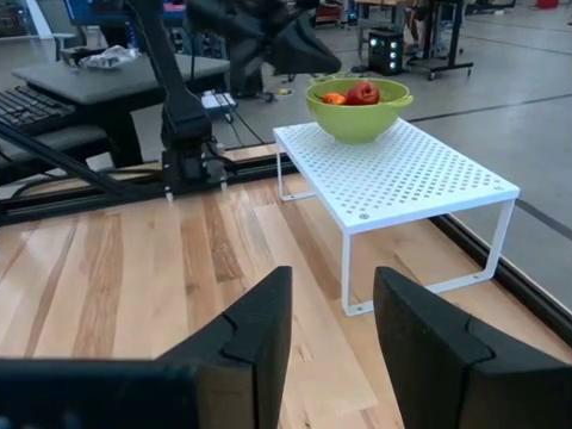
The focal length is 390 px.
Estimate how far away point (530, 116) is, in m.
3.683
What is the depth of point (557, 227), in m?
2.185
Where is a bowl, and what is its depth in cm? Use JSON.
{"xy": [356, 124], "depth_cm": 53.0}
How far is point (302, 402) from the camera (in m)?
0.383
